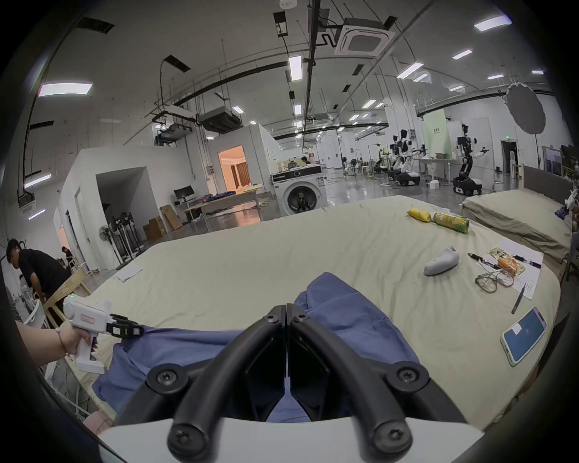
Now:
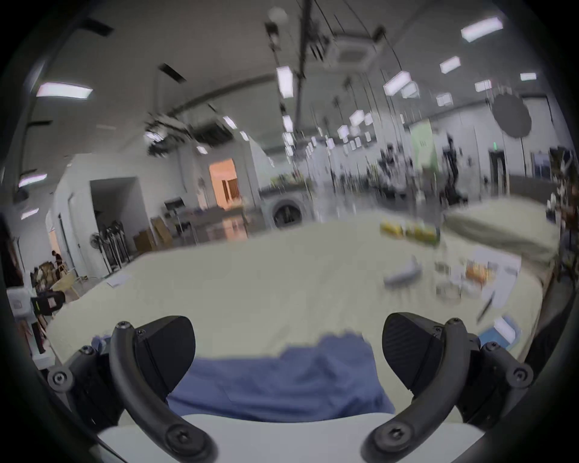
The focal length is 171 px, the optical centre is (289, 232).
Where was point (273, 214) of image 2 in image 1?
[286, 197]
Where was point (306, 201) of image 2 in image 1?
[321, 184]
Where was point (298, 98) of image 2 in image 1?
[308, 85]
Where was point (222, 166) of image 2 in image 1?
[231, 153]
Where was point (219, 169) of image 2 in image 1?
[229, 156]
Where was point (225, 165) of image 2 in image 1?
[234, 151]
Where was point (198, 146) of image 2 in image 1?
[206, 134]
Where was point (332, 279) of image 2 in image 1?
[369, 267]
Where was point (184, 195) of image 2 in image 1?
[193, 182]
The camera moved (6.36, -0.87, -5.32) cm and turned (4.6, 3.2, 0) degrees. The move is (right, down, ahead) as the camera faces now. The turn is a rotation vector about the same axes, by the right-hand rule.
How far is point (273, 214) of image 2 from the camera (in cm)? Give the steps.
In image 1: (286, 197)
Lens distortion: small
Without the rotation = (286, 197) rotated by (-4.6, -3.2, 0) degrees = (277, 211)
Shift in x = 277 - 273 = 4 px, too small to triangulate
Depth by eye ≈ 210.4 cm
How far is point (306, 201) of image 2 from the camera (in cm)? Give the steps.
In image 1: (321, 184)
Lens distortion: small
Without the rotation = (321, 184) rotated by (-4.6, -3.2, 0) degrees = (311, 199)
Shift in x = 311 - 306 = 5 px, too small to triangulate
Depth by eye ≈ 204.7 cm
